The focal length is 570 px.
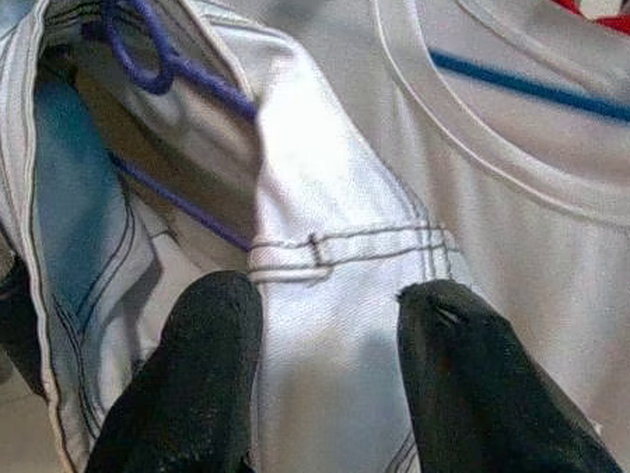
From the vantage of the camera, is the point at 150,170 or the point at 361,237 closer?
the point at 361,237

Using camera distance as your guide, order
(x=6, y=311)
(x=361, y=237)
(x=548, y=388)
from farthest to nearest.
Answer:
(x=6, y=311) > (x=361, y=237) > (x=548, y=388)

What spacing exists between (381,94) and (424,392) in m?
0.24

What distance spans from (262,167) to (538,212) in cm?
18.8

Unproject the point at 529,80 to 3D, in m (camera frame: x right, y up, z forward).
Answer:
(0.096, 0.070, 0.259)

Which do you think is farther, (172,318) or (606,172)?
(606,172)

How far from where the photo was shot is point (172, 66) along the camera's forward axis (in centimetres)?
19.6

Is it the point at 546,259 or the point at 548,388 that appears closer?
the point at 548,388

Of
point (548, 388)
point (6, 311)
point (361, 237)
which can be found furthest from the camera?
point (6, 311)

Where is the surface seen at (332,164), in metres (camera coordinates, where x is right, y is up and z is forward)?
(0.005, 0.019, 0.154)

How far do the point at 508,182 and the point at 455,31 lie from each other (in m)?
0.08

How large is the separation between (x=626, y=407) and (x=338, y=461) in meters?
0.25

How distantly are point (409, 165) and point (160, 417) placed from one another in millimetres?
268

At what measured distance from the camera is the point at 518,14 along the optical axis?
0.849 ft

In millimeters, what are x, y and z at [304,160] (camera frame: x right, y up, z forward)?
(-3, 20, 151)

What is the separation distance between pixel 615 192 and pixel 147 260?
23.4 centimetres

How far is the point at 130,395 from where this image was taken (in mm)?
70

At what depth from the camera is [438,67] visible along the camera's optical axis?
28.4 cm

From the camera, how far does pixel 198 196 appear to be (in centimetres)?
27.8

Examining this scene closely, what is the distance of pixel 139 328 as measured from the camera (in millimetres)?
311

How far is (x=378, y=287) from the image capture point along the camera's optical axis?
0.14 meters

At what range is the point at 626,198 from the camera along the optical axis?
266mm

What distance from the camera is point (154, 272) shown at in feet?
1.03
